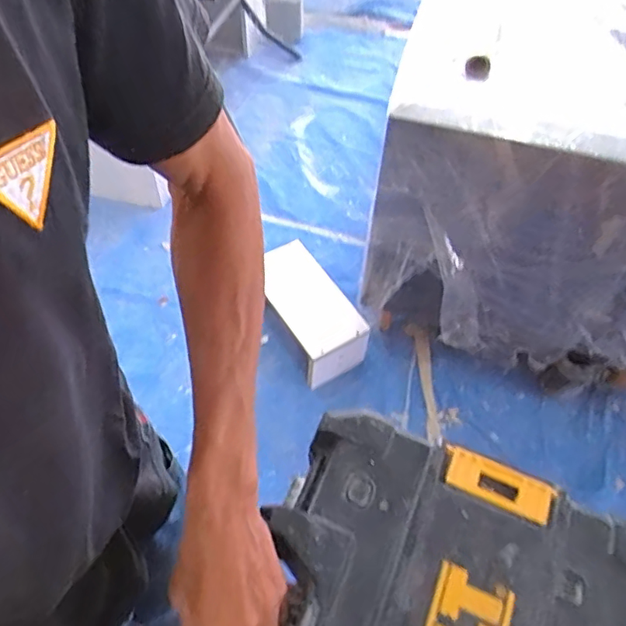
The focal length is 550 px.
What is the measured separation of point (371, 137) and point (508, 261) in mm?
1121

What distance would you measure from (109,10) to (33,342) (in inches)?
6.00

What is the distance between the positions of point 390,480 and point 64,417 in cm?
26.5

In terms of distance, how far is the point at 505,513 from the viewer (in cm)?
44.8

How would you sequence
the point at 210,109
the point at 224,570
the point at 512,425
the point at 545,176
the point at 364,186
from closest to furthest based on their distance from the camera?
the point at 210,109 < the point at 224,570 < the point at 545,176 < the point at 512,425 < the point at 364,186

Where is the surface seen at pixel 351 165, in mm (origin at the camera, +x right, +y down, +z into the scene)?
(149, -569, 2112)

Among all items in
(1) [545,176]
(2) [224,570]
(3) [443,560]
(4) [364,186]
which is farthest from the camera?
(4) [364,186]

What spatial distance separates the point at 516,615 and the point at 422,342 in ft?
4.05

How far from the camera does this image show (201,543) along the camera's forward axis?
1.269ft

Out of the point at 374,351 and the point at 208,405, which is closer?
the point at 208,405

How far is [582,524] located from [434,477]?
0.419 ft

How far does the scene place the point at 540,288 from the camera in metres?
1.30

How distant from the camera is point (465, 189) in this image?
1132mm

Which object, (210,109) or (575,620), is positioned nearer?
(210,109)

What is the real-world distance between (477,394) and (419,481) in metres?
1.13

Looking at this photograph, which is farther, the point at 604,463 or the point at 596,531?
the point at 604,463

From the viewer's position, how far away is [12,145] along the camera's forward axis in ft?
0.63

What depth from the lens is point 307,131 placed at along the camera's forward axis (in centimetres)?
229.8

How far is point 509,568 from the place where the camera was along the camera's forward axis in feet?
1.39

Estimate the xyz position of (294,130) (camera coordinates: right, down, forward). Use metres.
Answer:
(-0.075, -0.748, 2.237)

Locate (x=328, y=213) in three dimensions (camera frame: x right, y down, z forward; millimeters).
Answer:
(57, -358, 1961)

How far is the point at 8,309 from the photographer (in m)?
0.22

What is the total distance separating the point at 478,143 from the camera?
104.5cm
